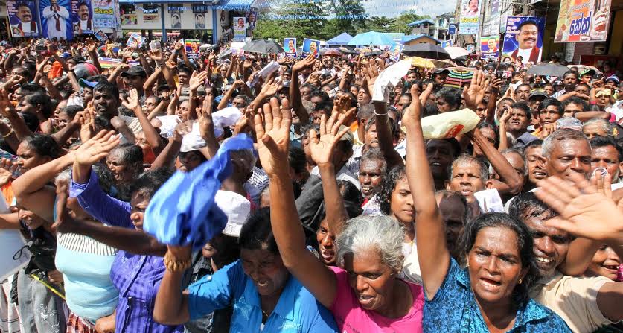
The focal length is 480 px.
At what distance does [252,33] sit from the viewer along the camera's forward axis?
46156 millimetres

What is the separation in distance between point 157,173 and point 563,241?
203 cm

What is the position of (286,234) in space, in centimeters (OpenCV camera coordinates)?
(-10, 27, 186)

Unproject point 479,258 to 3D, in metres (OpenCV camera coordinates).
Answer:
(0.66, 0.36, 1.86)

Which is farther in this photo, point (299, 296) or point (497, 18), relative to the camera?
point (497, 18)

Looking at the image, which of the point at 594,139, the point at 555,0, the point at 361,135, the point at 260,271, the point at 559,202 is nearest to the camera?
the point at 559,202

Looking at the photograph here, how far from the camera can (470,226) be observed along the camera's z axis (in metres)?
1.99

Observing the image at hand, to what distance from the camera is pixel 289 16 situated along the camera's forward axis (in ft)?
151

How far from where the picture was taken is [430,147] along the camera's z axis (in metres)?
3.67

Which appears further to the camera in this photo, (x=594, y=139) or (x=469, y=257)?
(x=594, y=139)

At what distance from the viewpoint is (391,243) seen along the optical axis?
1.94 meters

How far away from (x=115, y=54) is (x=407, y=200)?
16070 mm

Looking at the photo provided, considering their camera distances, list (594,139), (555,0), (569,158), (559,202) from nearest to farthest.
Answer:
1. (559,202)
2. (569,158)
3. (594,139)
4. (555,0)

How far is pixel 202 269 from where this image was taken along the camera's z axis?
8.38 ft

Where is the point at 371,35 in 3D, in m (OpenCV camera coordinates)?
(2.63, -5.72, 20.80)

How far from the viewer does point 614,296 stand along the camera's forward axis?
1.85m

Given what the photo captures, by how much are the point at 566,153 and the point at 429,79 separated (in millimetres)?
7137

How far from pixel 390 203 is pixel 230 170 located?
1.18 meters

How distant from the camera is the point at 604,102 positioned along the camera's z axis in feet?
26.2

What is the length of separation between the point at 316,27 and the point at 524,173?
156 ft

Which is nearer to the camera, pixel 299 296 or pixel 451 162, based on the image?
pixel 299 296

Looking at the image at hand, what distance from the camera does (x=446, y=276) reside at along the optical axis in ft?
6.23

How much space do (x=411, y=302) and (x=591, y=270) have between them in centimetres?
97
